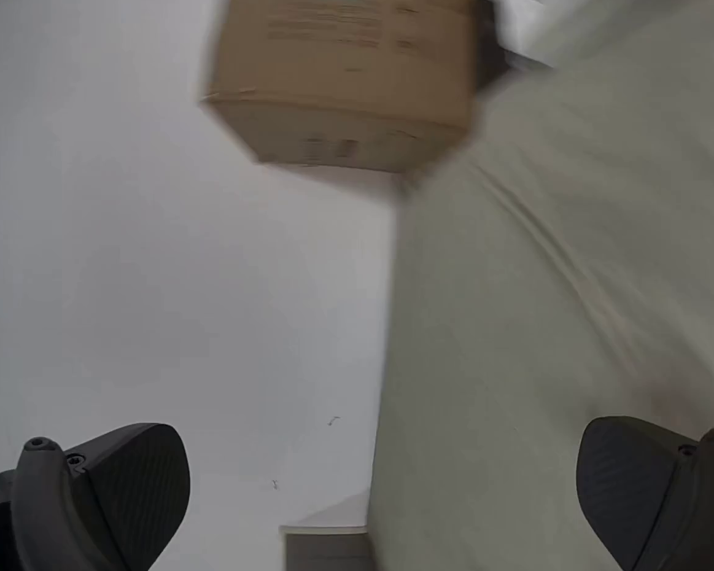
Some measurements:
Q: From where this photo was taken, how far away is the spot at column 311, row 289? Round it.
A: roughly 119 centimeters
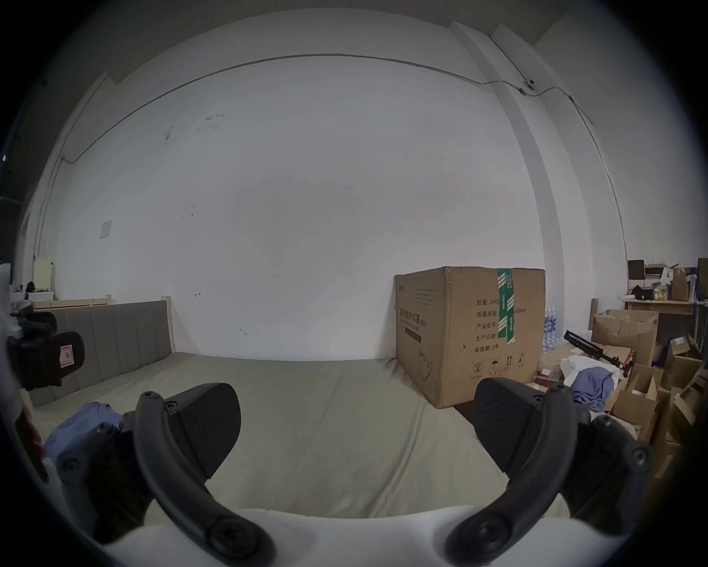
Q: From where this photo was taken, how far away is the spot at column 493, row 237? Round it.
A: roughly 129 centimeters
